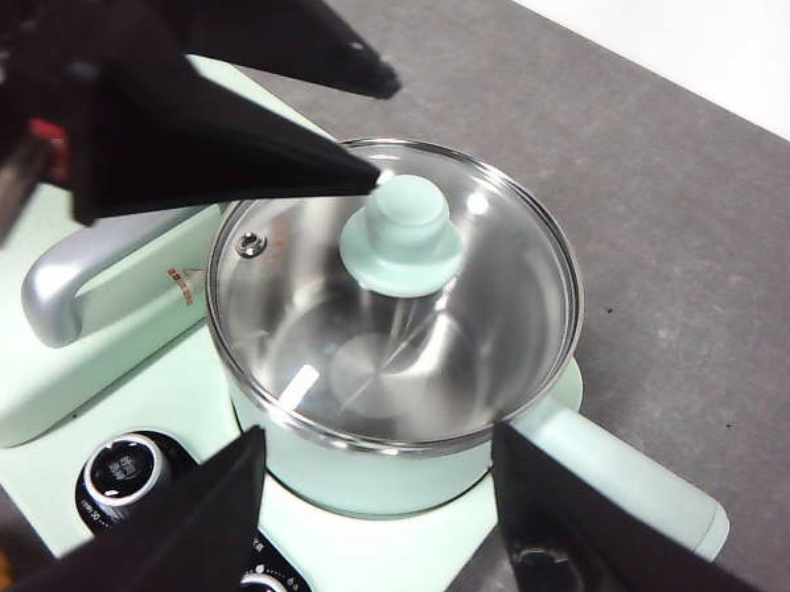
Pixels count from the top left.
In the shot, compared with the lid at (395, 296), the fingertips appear lower.
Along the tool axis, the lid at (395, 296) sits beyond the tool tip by 11.8cm.
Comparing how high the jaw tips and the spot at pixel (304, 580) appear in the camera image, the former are higher.
